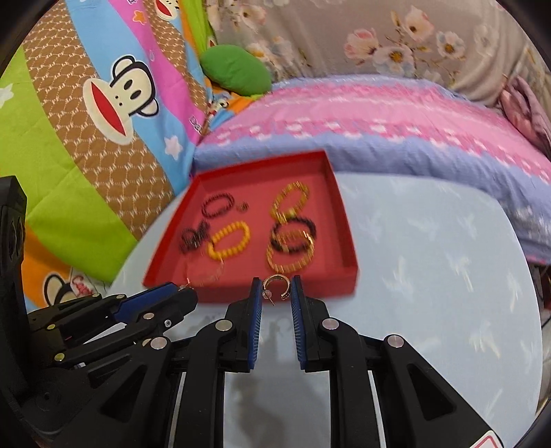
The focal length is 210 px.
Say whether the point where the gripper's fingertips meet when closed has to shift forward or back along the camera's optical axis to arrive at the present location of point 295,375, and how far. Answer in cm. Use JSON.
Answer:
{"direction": "forward", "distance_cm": 3.5}

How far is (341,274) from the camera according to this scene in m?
0.174

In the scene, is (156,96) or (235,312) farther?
(156,96)

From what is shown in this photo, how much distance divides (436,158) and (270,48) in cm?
98.9

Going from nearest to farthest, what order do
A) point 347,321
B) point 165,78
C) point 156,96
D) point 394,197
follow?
point 347,321 < point 394,197 < point 156,96 < point 165,78

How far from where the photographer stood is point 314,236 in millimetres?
270

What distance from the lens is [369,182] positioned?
1.066 feet

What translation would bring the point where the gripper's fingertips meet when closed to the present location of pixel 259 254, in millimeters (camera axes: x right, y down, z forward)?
(-22, -7, 144)

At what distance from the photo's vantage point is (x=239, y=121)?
57.9 centimetres

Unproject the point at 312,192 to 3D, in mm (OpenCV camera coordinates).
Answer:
(58, -63, 337)

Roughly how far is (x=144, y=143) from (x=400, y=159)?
1.668 feet

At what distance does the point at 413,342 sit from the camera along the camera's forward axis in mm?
153

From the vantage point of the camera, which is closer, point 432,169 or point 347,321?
point 347,321

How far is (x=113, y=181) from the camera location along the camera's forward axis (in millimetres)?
308

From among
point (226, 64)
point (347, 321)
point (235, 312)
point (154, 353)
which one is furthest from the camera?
point (226, 64)

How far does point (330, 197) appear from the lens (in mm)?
315

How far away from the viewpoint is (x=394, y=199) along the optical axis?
0.286 metres

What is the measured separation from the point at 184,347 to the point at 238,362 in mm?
24

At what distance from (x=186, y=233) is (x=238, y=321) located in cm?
25.3

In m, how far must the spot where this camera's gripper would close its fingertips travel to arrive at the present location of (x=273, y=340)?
0.096

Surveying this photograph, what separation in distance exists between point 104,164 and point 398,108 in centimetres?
74.7

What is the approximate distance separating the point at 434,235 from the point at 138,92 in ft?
1.970

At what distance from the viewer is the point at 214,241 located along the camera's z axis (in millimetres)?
301

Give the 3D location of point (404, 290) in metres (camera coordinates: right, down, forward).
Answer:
(0.136, 0.063, 0.193)

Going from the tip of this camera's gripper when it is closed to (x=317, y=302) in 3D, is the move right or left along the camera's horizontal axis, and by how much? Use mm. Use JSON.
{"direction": "right", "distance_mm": 18}

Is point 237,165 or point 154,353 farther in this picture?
point 237,165

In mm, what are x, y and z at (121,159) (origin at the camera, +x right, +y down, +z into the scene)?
(-299, -140, 316)
